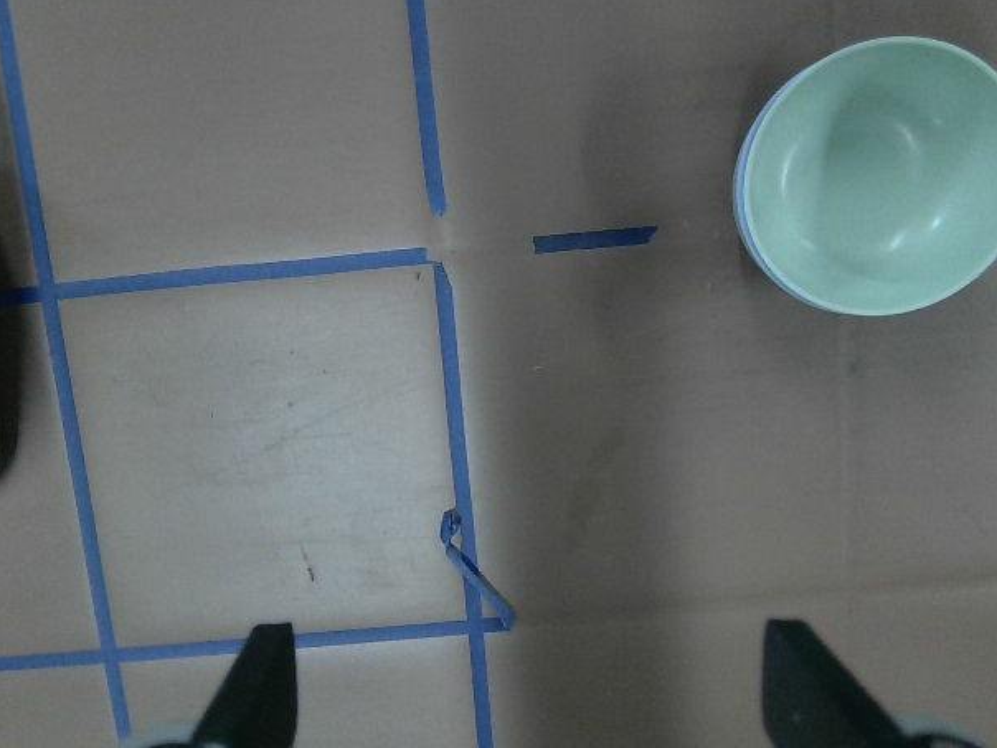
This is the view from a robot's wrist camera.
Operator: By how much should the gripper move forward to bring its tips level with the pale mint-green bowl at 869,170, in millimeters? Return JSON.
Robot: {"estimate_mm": 289}
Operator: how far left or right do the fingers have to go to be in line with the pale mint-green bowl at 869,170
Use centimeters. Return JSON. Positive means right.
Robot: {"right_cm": 21.2}
